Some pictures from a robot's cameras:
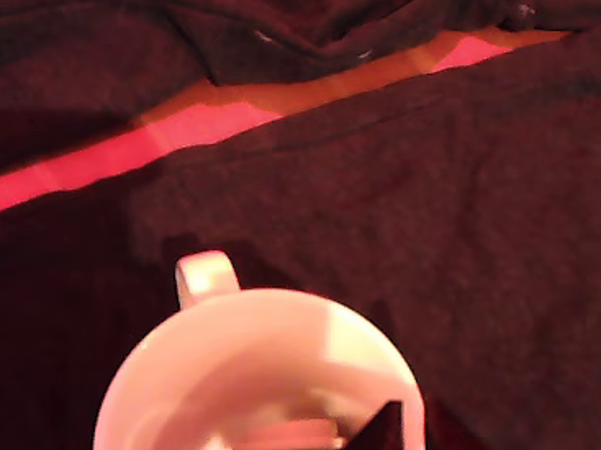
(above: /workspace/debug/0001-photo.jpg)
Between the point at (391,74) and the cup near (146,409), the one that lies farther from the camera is the point at (391,74).
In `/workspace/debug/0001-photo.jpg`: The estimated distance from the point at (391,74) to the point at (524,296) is 13.1 centimetres.
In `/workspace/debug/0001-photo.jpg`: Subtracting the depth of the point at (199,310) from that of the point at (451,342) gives 8.6 centimetres.
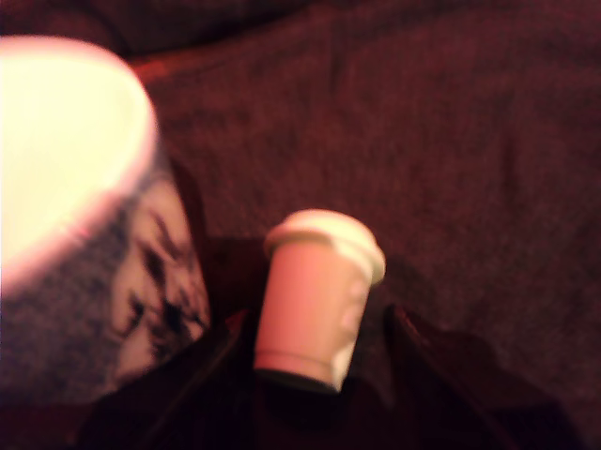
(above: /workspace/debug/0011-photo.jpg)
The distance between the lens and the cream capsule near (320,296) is 10.9 centimetres.
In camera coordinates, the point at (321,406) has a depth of 11.7 centimetres.
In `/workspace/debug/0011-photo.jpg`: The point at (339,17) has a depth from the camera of 25.3 centimetres.
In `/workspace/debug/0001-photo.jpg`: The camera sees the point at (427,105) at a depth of 34.2 centimetres.
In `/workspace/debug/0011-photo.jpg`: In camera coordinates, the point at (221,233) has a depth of 15.7 centimetres.
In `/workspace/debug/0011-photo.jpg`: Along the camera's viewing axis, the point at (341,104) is 20.4 centimetres out.
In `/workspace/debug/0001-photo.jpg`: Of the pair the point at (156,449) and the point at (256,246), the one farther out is the point at (256,246).
